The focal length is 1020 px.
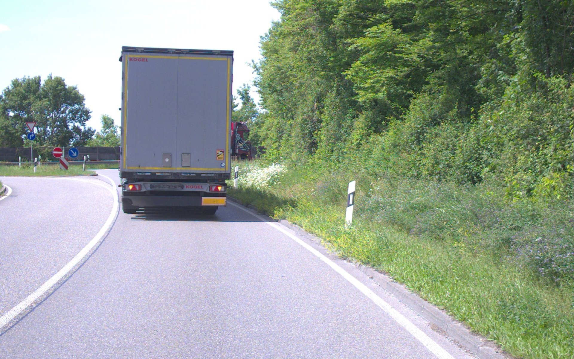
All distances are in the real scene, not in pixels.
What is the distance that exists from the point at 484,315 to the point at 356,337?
1.23 meters

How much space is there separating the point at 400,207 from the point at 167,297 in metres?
11.5

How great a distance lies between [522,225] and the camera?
47.1 ft

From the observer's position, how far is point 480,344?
26.5 ft

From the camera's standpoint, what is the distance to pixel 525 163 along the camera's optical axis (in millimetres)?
18789

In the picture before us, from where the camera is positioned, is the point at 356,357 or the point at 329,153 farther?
the point at 329,153

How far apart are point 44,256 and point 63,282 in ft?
10.8

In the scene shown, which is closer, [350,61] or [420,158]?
[420,158]

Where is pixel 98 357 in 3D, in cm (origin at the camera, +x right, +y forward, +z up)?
(-142, 782, -137)

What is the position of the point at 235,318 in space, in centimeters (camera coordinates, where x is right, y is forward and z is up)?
(-47, 974, -135)

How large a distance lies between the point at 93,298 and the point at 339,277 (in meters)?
3.50

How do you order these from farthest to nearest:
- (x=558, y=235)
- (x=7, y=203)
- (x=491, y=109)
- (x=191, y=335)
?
(x=7, y=203) → (x=491, y=109) → (x=558, y=235) → (x=191, y=335)

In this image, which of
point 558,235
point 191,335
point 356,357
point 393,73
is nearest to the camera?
point 356,357

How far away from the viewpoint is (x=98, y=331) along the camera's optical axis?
28.9 feet

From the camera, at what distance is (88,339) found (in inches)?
337

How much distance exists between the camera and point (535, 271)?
41.3ft

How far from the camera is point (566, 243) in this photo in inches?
479

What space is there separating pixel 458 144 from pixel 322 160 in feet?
59.1

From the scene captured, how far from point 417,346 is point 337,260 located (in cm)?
721

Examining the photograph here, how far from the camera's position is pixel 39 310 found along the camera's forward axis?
1006 cm

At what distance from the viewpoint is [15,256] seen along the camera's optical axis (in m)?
15.4

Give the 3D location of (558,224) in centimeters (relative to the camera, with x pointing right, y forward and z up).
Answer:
(365, 1368, -64)

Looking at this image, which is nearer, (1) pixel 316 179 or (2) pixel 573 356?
(2) pixel 573 356
